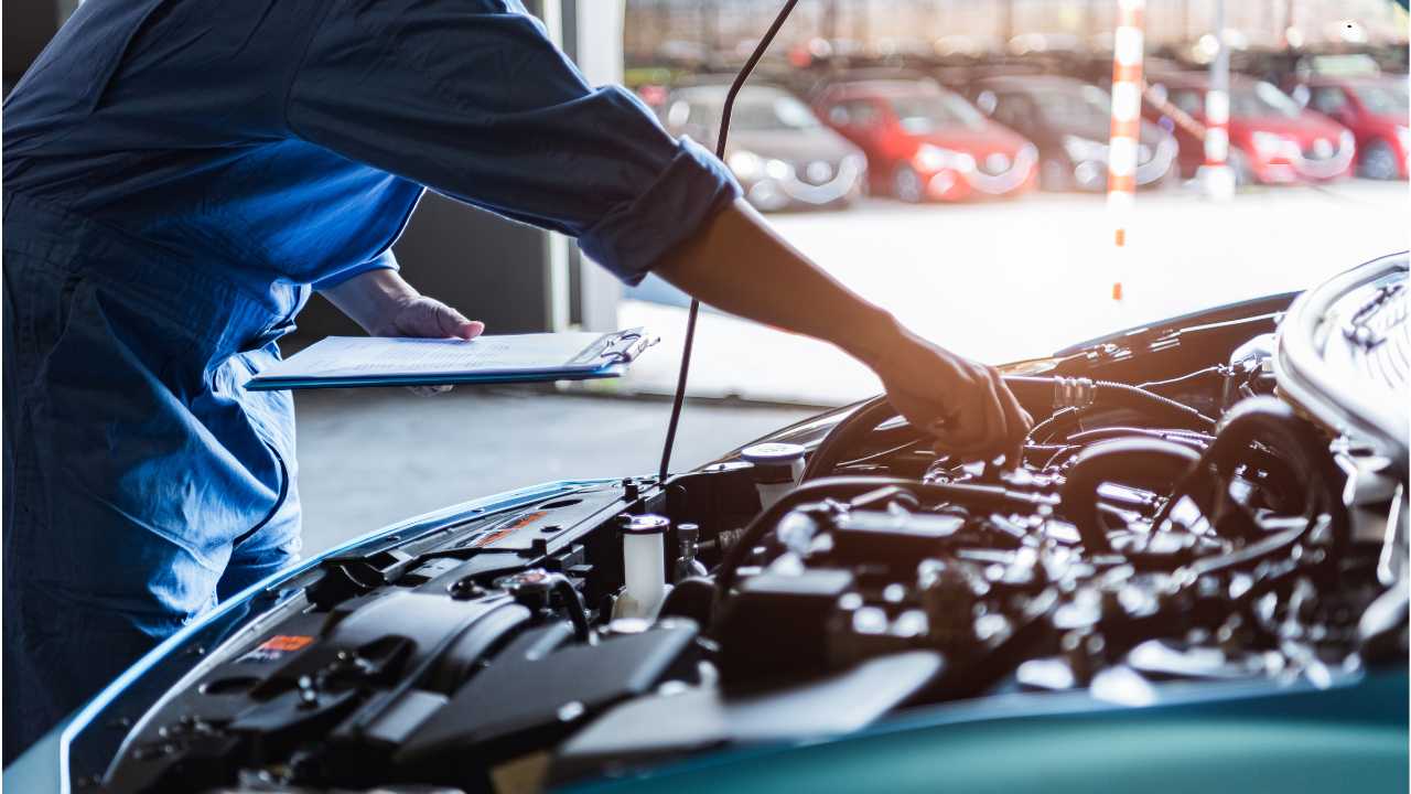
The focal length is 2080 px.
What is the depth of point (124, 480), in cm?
152.3
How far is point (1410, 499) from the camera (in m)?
1.31
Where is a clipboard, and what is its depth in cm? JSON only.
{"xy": [454, 360], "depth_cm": 154.3}
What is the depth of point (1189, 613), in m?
1.26
